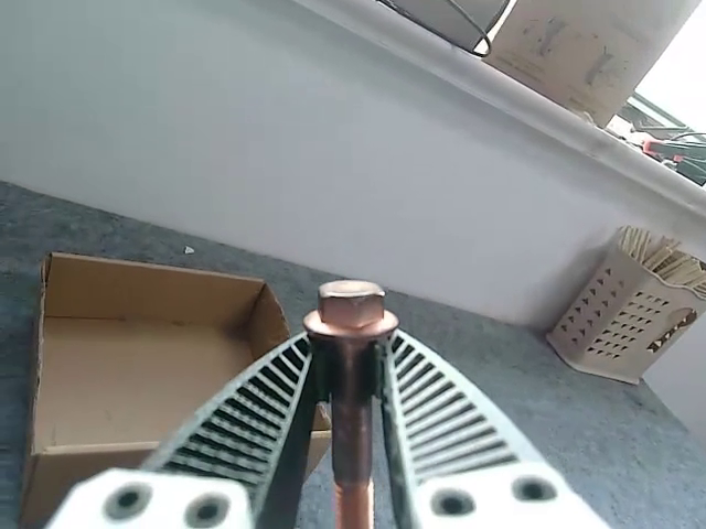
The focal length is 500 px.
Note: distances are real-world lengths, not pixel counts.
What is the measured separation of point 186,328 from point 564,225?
446 mm

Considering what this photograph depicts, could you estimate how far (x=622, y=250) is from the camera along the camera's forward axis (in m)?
0.614

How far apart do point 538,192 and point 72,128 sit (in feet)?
1.528

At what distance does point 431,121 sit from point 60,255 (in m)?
0.338

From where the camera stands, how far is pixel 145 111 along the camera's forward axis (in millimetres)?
421

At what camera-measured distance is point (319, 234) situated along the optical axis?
52.5 centimetres

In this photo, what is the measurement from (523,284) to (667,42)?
302 millimetres

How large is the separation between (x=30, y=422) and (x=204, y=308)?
0.137m

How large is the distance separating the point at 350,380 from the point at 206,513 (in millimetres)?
48

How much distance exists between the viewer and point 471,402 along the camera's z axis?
3.74 inches

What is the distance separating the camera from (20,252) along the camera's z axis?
37.3 centimetres

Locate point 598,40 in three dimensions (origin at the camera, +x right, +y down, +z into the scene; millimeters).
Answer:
(242, -222, 493)

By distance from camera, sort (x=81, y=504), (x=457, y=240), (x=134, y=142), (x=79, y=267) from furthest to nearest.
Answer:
(x=457, y=240)
(x=134, y=142)
(x=79, y=267)
(x=81, y=504)

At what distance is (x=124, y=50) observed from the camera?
393 mm

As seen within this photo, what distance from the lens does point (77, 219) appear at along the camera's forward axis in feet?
1.410

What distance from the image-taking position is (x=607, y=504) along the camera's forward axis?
1.458 ft

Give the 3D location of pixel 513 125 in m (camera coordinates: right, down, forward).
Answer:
(0.161, -0.141, 0.504)

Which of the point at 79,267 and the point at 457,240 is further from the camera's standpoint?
the point at 457,240

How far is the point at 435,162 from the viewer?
50.9cm

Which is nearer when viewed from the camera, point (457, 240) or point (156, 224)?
point (156, 224)

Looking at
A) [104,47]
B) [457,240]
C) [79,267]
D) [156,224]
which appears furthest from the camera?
[457,240]

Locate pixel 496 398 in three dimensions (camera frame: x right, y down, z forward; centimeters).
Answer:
(14.5, 13.5, 50.6)

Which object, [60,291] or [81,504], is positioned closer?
[81,504]
